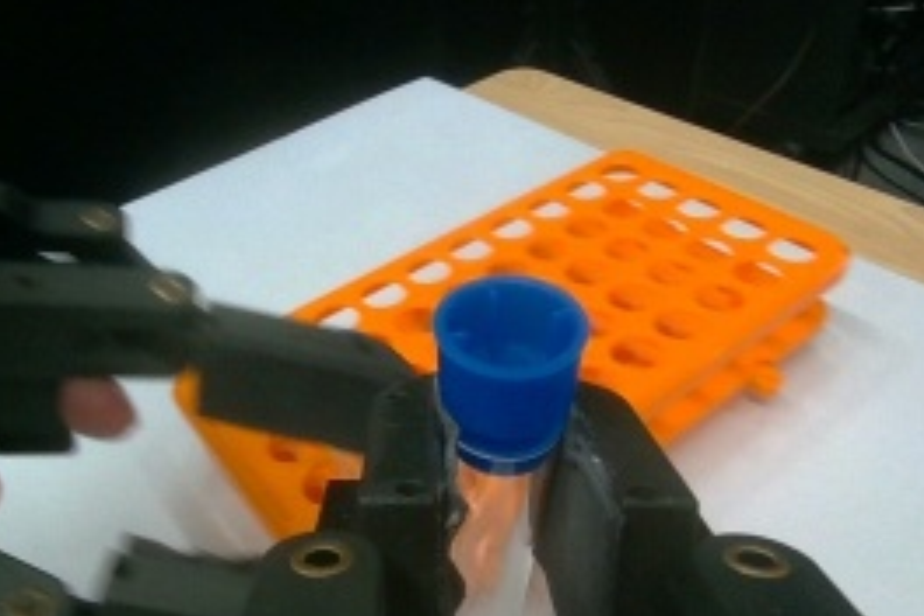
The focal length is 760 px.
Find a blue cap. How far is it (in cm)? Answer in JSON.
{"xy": [509, 320], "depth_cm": 7.5}
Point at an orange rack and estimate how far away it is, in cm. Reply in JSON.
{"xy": [694, 271], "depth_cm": 29.4}
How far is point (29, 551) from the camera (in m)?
0.289
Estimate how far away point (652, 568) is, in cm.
7.2
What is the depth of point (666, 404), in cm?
25.8
